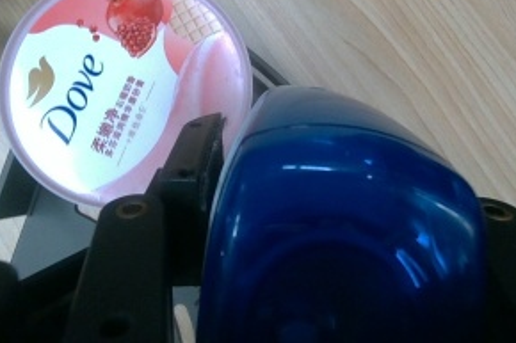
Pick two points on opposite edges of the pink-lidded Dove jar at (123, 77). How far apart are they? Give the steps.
Physical size ≈ 9.5 cm
Endpoints: (7, 133), (234, 26)
Size in the image = √((234 - 7)² + (133 - 26)²) = 251 px
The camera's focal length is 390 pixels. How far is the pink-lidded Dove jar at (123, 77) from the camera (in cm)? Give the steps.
Depth = focal length × physical size / size in the image = 390 × 9.5 / 251 = 14.8 cm
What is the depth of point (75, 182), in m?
0.142
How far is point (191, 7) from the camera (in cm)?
15.4
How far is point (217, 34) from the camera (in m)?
0.154
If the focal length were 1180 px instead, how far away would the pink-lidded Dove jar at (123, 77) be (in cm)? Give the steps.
Depth = focal length × physical size / size in the image = 1180 × 9.5 / 251 = 44.7 cm
